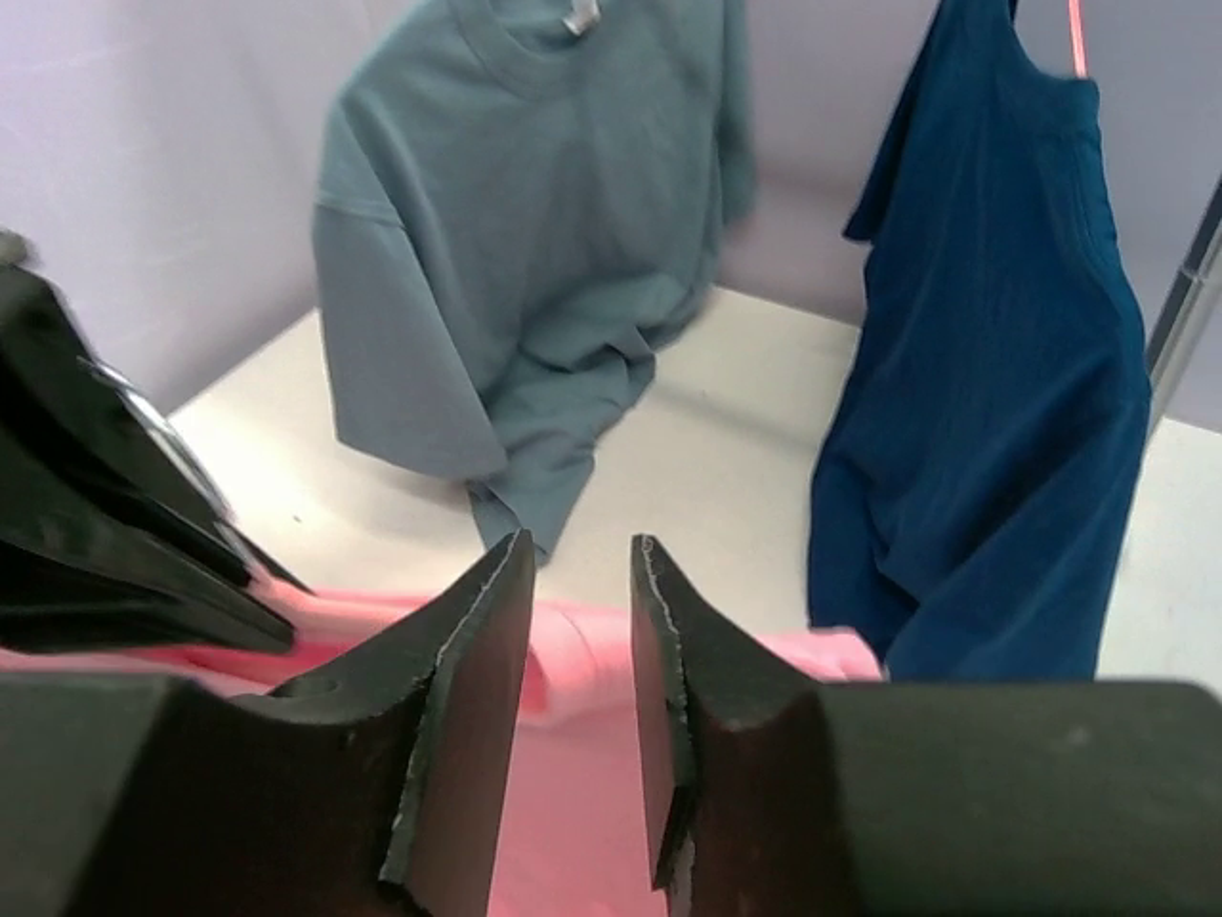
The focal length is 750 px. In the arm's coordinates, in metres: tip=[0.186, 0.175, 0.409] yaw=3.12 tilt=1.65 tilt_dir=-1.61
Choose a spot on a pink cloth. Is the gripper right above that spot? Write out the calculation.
Pink cloth: at (581, 660)
Going straight down, the gripper lands: below the picture
Offset right in the picture ≈ -0.010 m
Offset up in the picture ≈ 0.012 m
Picture right, in the arm's axes = (cos(yaw), sin(yaw)) = (cos(3.12), sin(3.12)) = (-1.000, 0.022)
Picture up, in the arm's axes = (-sin(yaw), cos(yaw)) = (-0.022, -1.000)
Move = offset right · picture right + offset up · picture up = -0.010 · (-1.000, 0.022) + 0.012 · (-0.022, -1.000) = (0.010, -0.012) m
Goal = tip + move = (0.186, 0.175) + (0.010, -0.012) = (0.196, 0.163) m
Distance to move = √(0.010² + (-0.012)²) = 0.016 m
Lined up (within 0.02 m)? 0.016 < 0.02, so yes
